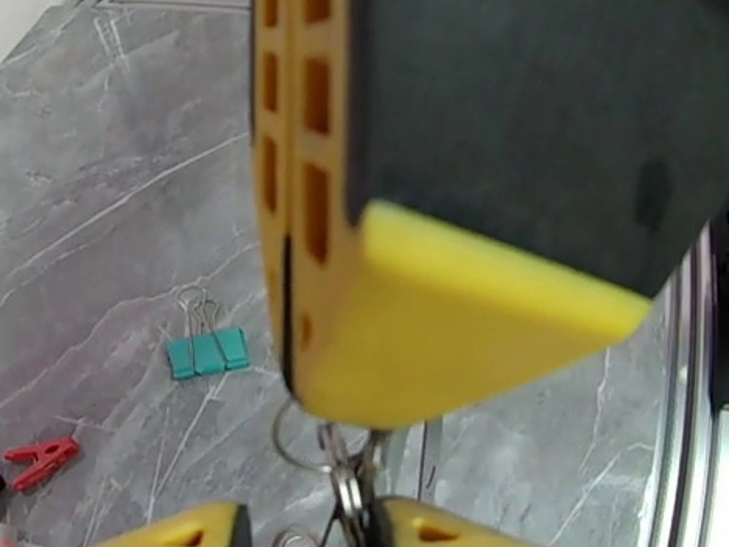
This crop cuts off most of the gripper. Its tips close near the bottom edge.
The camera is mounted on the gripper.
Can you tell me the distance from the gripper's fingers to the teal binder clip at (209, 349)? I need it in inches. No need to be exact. about 14 inches
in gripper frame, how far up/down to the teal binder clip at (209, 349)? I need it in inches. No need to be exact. down: 8 inches
